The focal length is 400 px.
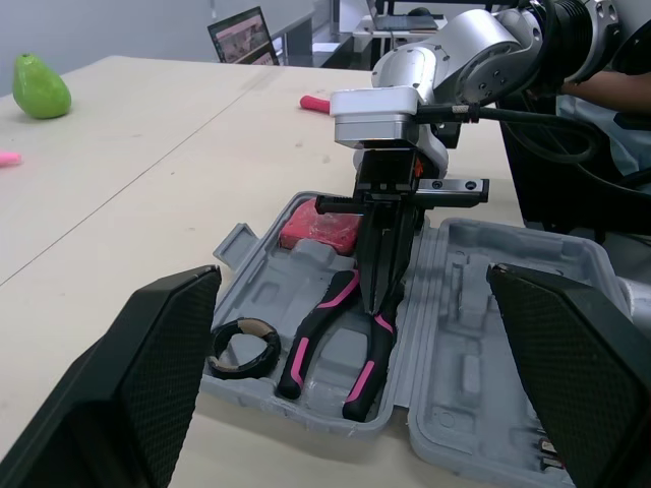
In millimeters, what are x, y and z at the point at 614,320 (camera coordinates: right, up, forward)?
(48, -13, 66)

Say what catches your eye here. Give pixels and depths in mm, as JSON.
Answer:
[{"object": "pink tape measure", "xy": [321, 230], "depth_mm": 318}]

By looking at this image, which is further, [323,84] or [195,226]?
[323,84]

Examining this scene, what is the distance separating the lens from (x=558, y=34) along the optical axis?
0.28 meters

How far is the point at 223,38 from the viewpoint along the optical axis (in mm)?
925

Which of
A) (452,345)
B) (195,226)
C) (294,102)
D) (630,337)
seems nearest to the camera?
(630,337)

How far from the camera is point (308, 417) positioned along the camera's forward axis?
20.0cm

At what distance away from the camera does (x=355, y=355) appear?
9.55 inches

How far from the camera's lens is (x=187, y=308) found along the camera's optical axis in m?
0.08

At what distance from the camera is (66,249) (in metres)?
0.34

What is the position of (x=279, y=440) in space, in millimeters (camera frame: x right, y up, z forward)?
(-23, -102, 209)

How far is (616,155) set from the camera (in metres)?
0.86

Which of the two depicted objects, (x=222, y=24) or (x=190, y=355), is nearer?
(x=190, y=355)

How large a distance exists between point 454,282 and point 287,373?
0.13m

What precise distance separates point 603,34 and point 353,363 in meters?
0.29

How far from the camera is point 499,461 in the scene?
0.19 meters

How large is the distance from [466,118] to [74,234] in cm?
33.7

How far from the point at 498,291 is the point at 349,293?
0.17 metres
